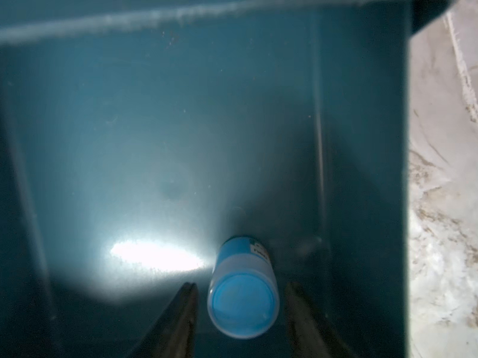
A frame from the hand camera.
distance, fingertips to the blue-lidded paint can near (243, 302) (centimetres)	0.5
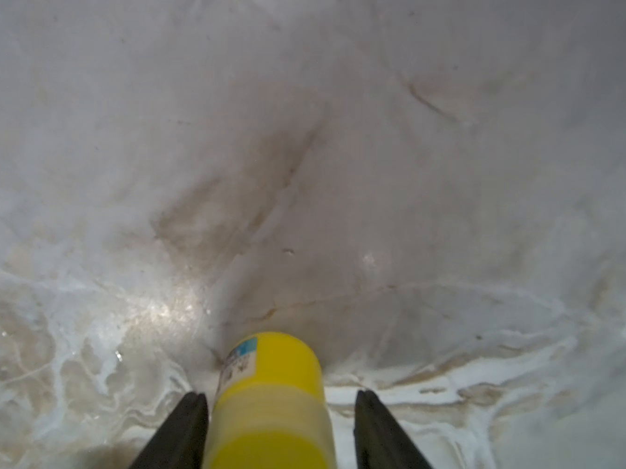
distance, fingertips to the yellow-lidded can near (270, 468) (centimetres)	1.8
